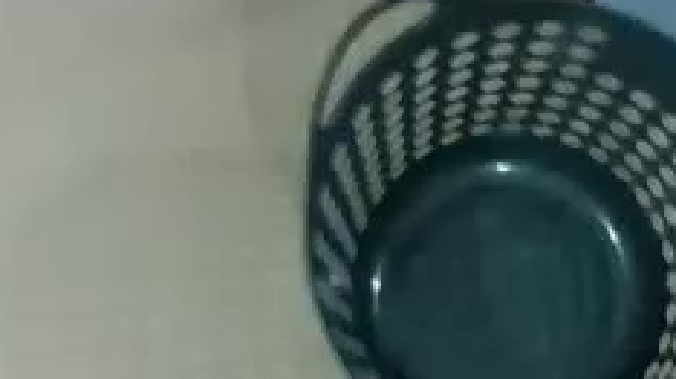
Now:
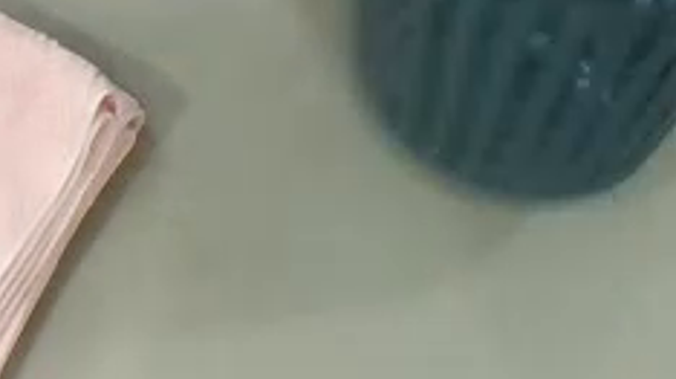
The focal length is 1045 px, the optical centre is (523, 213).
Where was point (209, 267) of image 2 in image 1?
[239, 258]
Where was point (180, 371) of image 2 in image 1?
[195, 357]
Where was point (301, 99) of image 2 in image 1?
hidden
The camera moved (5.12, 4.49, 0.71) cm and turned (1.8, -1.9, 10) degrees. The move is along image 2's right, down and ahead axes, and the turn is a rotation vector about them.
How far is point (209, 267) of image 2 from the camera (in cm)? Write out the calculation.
Same point in image 1: (239, 258)
Lens distortion: too large to triangulate
Depth ≈ 66.3 cm
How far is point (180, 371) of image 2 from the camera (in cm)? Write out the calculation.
Same point in image 1: (195, 357)
Lens distortion: too large to triangulate
Depth ≈ 64.2 cm
